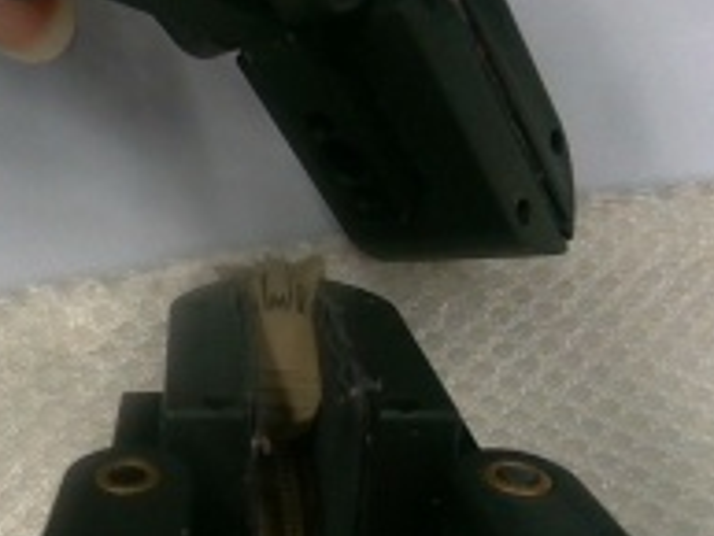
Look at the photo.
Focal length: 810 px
Give me the range from the camera to the beige zipper near (286, 360).
a: 92 millimeters b: 58 millimeters
Answer: a
Tell me how far into the scene the spot at pixel (704, 205) sits, measured from the camera.
a: 43 millimeters b: 77 millimeters c: 139 millimeters d: 24 millimeters
Answer: c
For the spot at pixel (534, 415) and the spot at pixel (612, 5), whose distance to the camera is larger?
a: the spot at pixel (612, 5) b: the spot at pixel (534, 415)
Answer: a
Give me the range from the camera to the spot at pixel (35, 312).
a: 1022 millimeters b: 109 millimeters c: 484 millimeters d: 229 millimeters
Answer: b
Need the closer of the spot at pixel (582, 430) and the spot at pixel (434, 171) to the camera.
a: the spot at pixel (582, 430) b: the spot at pixel (434, 171)
Answer: b
At what distance from the camera does the spot at pixel (371, 231) appear?
a: 36 millimeters b: 60 millimeters c: 100 millimeters
Answer: c
